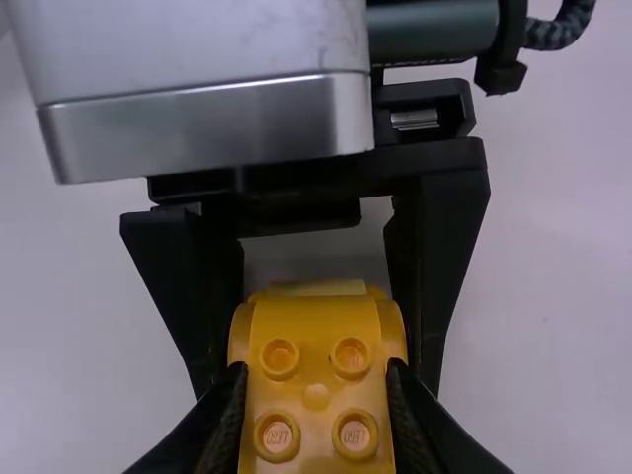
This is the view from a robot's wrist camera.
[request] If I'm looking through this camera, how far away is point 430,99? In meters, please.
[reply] 0.105 m
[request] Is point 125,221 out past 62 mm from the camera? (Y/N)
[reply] Y
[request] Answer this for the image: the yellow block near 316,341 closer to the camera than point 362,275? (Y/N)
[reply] Y
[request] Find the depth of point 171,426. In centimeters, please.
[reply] 13.3 cm
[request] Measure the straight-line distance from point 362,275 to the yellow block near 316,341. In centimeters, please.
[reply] 7.3 cm
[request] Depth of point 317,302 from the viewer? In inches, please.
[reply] 4.0 in
